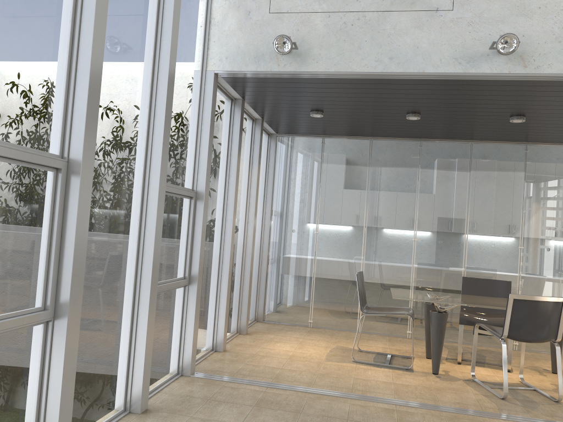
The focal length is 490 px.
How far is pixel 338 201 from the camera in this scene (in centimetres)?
682

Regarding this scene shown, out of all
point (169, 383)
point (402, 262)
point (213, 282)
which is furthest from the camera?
point (402, 262)

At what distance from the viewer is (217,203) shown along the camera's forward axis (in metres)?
5.01

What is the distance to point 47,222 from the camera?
8.02 feet

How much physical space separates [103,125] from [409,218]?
4686 mm

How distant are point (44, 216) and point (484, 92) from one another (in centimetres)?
374

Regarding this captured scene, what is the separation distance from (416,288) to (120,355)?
437 cm

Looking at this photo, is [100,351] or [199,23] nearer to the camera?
[100,351]

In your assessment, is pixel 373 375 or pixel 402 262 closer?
pixel 373 375

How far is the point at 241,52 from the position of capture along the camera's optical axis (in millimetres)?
4300

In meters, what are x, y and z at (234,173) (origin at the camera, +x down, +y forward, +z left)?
(-0.40, 5.21, 0.50)

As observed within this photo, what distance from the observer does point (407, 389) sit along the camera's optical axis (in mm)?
4312

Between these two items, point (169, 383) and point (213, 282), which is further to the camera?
point (213, 282)

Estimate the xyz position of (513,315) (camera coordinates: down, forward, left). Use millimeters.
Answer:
(910, 4258, -2024)

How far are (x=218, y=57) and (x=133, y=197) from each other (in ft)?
5.60

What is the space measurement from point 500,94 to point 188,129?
2.81m

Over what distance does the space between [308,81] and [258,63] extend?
0.49 meters

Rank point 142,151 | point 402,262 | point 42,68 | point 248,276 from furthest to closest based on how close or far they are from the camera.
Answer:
point 402,262 → point 248,276 → point 142,151 → point 42,68

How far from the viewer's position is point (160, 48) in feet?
11.3

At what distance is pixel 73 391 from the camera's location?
2.57 metres

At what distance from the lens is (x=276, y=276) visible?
6953 mm

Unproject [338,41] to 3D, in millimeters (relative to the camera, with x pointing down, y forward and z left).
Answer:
(-1440, 4140, -483)

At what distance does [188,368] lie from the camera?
424 cm
